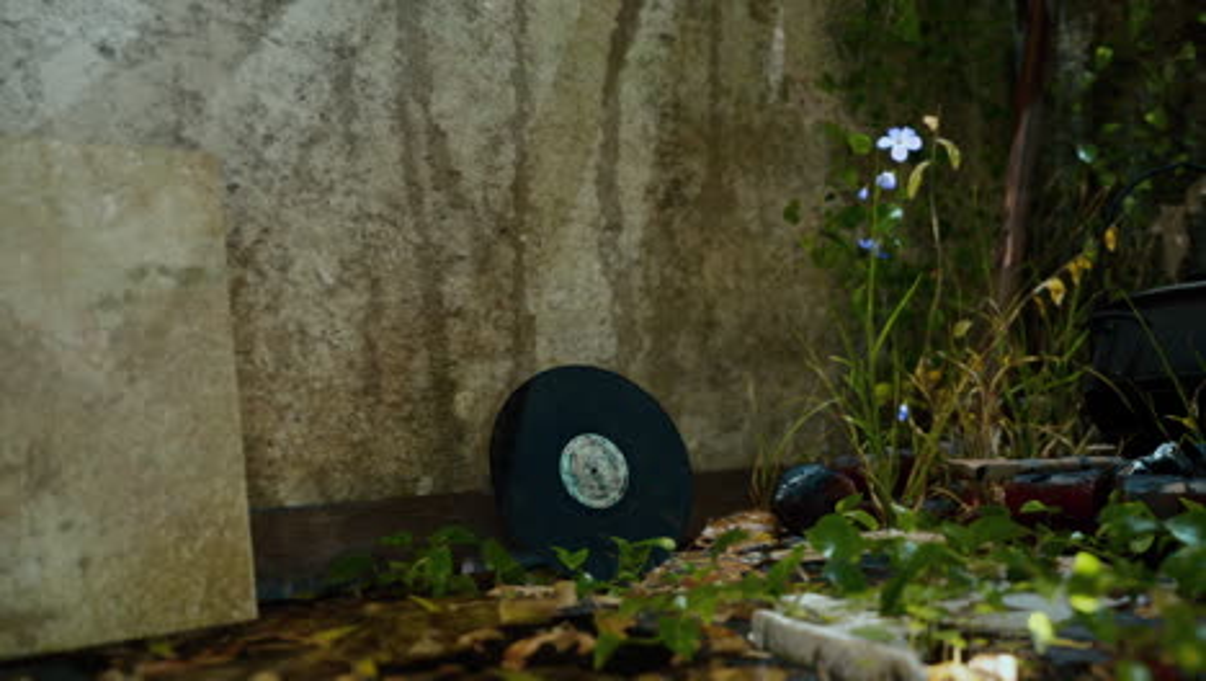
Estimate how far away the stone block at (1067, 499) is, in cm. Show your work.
Opposite edges: (1002, 496), (1116, 487)
Physical size: about 25.0 cm
Size in pixels = sqrt((1116 - 1002)^2 + (496 - 487)^2) = 114 px
Focal length: about 1000 px
Depth = focal length * physical size / size in pixels = 1000 * 25.0 / 114 = 219.3 cm
